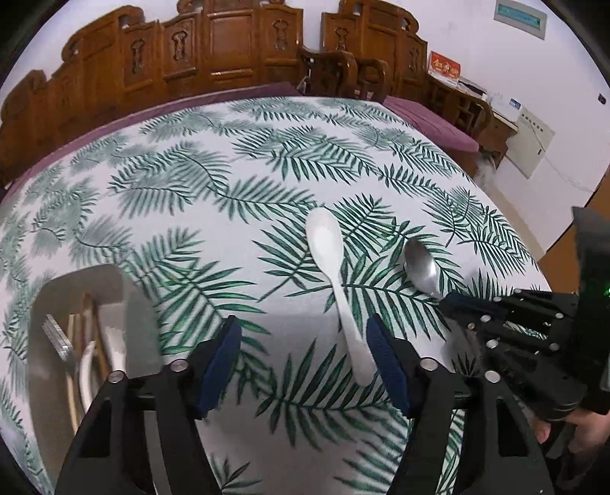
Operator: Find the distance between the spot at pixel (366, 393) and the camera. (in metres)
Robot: The spot at pixel (366, 393) sits about 0.146 metres away.
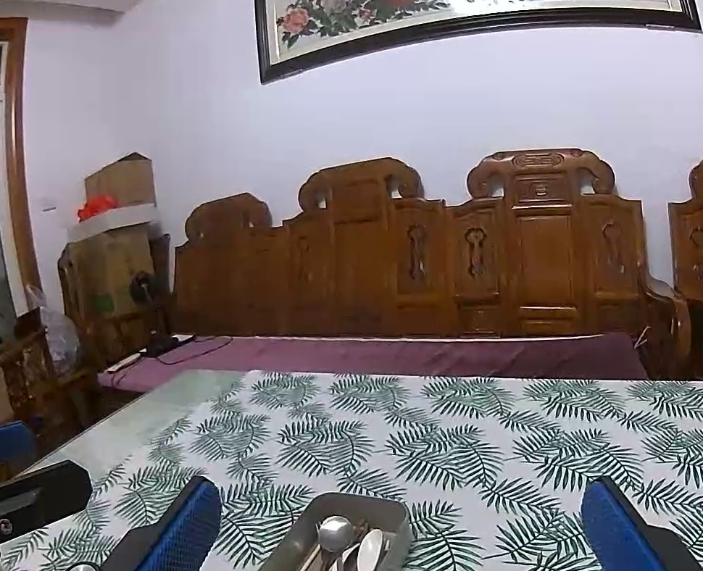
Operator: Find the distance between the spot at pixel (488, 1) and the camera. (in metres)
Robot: The spot at pixel (488, 1) sits about 1.411 metres away.
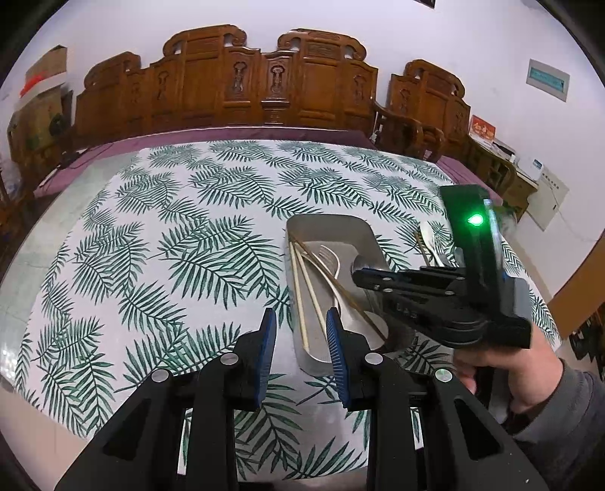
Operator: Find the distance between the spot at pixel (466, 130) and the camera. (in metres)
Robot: The spot at pixel (466, 130) sits about 1.235 metres away.
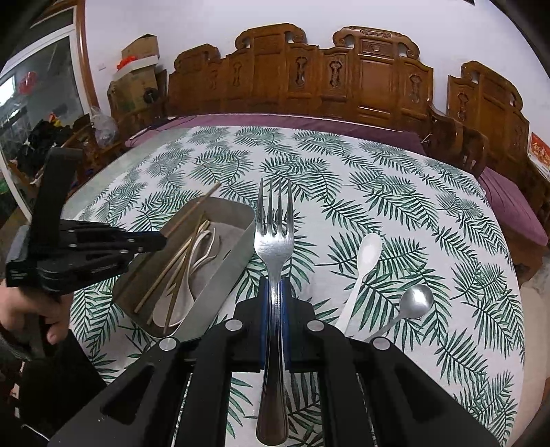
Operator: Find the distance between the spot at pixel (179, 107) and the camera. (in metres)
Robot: The spot at pixel (179, 107) sits about 1.565 metres away.
